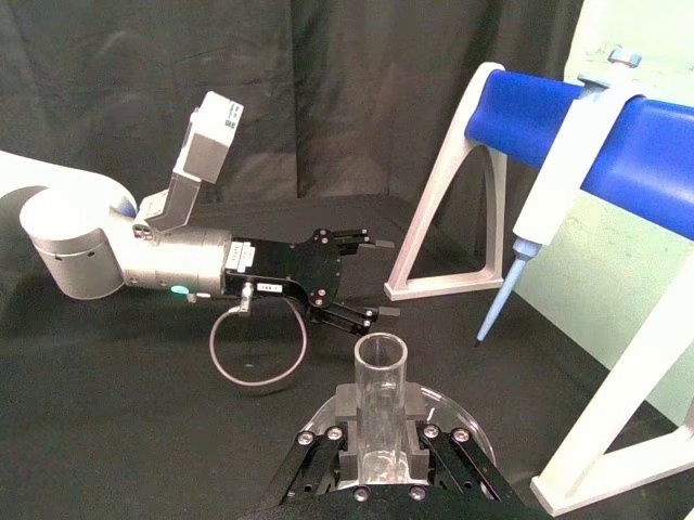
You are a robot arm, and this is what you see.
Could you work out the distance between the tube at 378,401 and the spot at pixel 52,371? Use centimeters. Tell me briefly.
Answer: Around 38.7 cm, point to point.
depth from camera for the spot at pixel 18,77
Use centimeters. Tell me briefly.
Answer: Looks like 59.7 cm.
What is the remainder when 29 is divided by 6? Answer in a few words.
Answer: The remainder is 5.
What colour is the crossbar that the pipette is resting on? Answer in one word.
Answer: Blue
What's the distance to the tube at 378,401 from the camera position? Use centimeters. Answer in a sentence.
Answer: Its depth is about 13.7 cm.
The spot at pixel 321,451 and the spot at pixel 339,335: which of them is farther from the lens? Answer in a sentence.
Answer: The spot at pixel 339,335, it's more distant.
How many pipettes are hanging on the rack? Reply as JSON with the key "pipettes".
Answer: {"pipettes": 1}
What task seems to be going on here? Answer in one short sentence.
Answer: You seem to be handling a clear glass tube in a lab setup with a pipette and another robot arm nearby.
